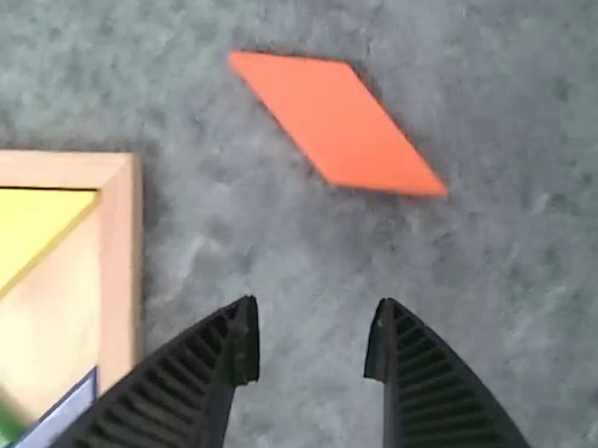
Taking depth into account, the wooden tray @ <119, 254> and pixel <380, 222> are 8.0 centimeters apart.
The z-distance from the camera to pixel <380, 222> is 17.1 centimeters.
The Euclidean distance from pixel <105, 188> to pixel <297, 359> measures 7.9 centimeters.
The wooden tray @ <119, 254> is at a depth of 16.4 centimeters.
The camera is separated from pixel <140, 205> by 16.8 centimeters.
